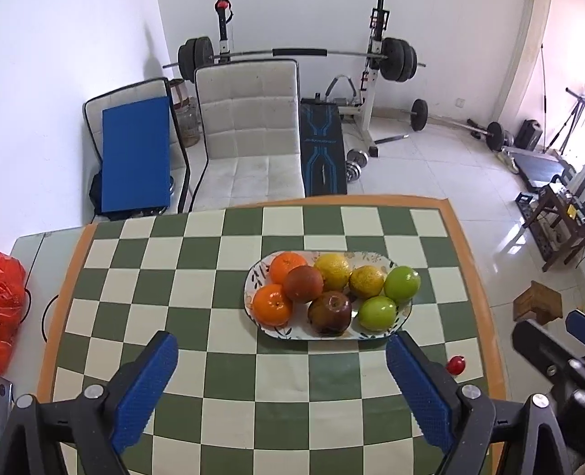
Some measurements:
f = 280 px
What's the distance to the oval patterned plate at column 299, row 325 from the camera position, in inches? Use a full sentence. The oval patterned plate at column 299, row 325 appears at a camera distance of 16.8 inches.
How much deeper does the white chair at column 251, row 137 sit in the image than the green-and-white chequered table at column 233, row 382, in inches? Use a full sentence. The extra depth of the white chair at column 251, row 137 over the green-and-white chequered table at column 233, row 382 is 29.2 inches.
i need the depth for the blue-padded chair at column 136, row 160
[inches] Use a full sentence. The z-distance from the camera to the blue-padded chair at column 136, row 160 is 36.3 inches.
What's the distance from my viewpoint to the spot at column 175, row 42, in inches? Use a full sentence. The camera is separated from the spot at column 175, row 42 by 63.9 inches.
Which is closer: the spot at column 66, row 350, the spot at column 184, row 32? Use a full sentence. Of the spot at column 66, row 350 and the spot at column 184, row 32, nearest the camera position is the spot at column 66, row 350.
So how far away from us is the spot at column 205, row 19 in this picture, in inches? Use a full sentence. The spot at column 205, row 19 lies at roughly 59.6 inches from the camera.
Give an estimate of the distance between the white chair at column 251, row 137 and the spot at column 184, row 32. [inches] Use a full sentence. A string stretched from the white chair at column 251, row 137 to the spot at column 184, row 32 would measure 54.4 inches.
